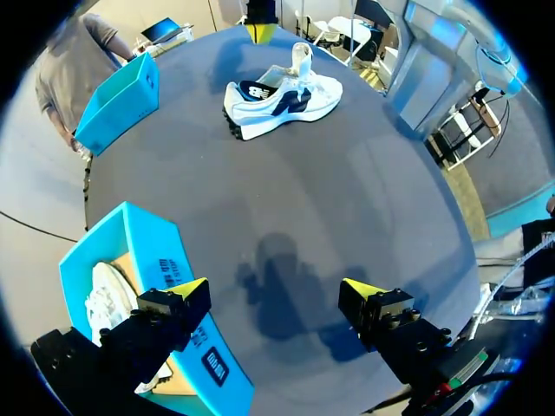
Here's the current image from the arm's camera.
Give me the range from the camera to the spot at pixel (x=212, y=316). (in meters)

0.27

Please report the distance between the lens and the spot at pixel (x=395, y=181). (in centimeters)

33

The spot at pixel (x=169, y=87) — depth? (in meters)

0.46

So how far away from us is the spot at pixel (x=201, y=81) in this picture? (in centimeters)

45

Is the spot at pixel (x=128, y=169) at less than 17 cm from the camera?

No

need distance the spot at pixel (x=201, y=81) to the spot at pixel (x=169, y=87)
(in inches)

5

